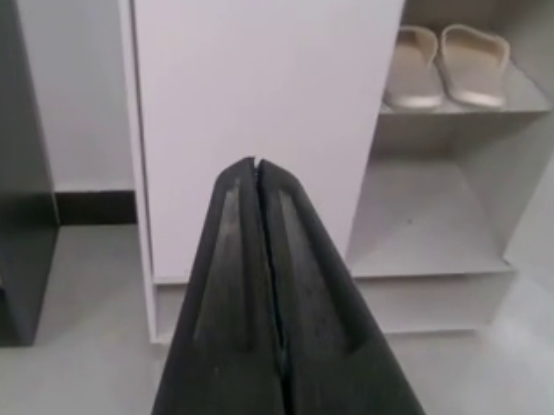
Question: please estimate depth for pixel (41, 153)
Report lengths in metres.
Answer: 0.756 meters.

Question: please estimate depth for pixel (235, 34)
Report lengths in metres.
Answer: 0.466 meters.

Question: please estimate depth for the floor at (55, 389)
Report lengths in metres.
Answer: 0.653 meters.

